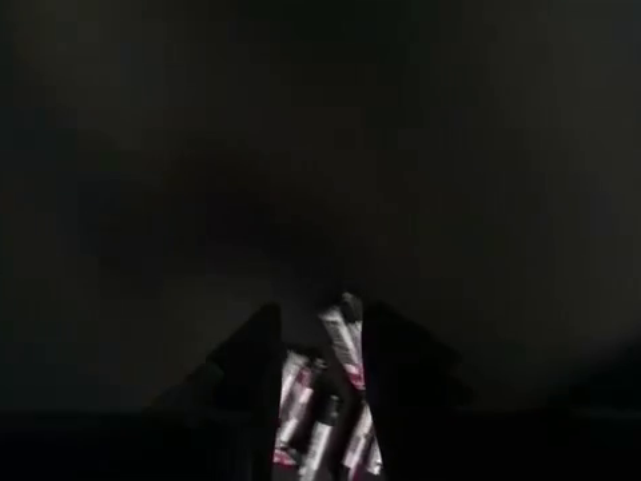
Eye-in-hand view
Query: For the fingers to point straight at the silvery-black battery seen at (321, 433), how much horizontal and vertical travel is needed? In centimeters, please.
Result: right by 1.2 and down by 9.9
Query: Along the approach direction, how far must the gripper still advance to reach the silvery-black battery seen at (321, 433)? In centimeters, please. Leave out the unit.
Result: 6.3
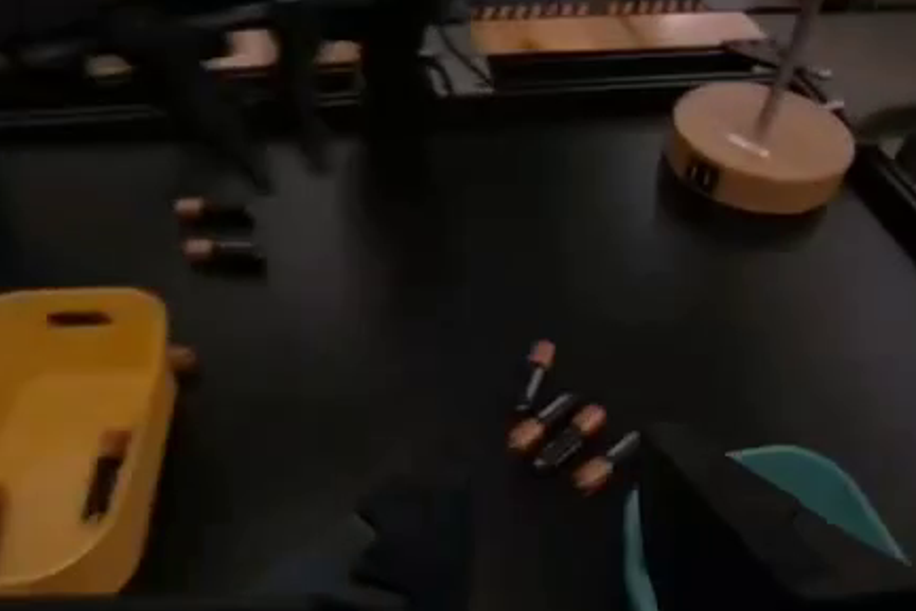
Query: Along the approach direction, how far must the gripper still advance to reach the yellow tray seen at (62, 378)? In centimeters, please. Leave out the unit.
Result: 25.0
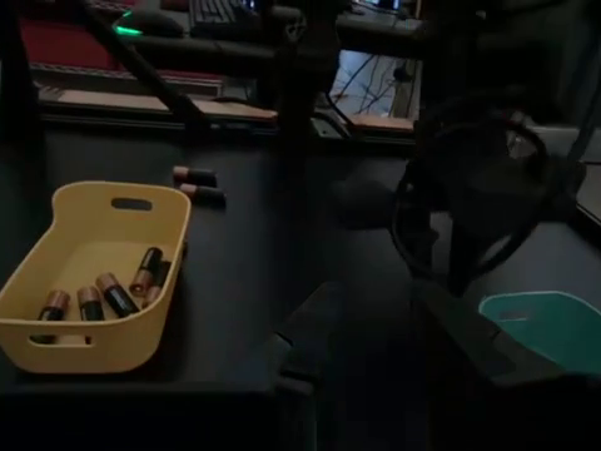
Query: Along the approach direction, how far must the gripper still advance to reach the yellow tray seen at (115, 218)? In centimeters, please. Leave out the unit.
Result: 23.6
